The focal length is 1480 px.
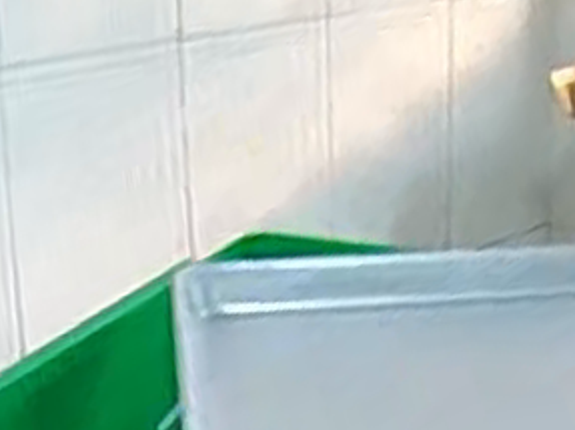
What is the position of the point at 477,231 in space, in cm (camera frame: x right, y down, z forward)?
(22.1, 1.9, 171.1)

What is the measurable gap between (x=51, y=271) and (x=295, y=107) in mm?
312

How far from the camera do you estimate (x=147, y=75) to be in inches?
51.17

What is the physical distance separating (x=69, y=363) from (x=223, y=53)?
592mm

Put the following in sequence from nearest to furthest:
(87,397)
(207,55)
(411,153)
(87,397) < (207,55) < (411,153)

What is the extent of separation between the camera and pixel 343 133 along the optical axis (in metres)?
1.487

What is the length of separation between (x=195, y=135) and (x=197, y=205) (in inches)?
2.69

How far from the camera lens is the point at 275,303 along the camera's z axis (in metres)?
0.860

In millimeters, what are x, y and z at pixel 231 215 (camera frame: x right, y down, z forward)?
(-54, 0, 1421)

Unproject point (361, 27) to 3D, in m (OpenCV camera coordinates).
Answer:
(0.073, -0.183, 1.449)

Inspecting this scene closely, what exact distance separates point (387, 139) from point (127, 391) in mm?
718

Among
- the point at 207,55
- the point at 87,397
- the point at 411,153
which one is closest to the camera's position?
the point at 87,397

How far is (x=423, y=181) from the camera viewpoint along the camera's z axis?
5.224 feet

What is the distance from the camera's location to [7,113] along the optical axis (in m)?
1.209

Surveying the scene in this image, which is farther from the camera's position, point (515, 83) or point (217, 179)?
point (515, 83)

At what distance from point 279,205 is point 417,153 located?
19.8cm

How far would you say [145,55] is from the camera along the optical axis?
129.4 centimetres

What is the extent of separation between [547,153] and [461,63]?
0.202 metres

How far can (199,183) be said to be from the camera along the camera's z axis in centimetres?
138.7

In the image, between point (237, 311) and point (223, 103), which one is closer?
point (237, 311)

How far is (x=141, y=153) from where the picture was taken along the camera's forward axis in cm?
132.4

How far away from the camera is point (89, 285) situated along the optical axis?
1.309 m

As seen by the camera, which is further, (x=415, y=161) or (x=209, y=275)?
(x=415, y=161)
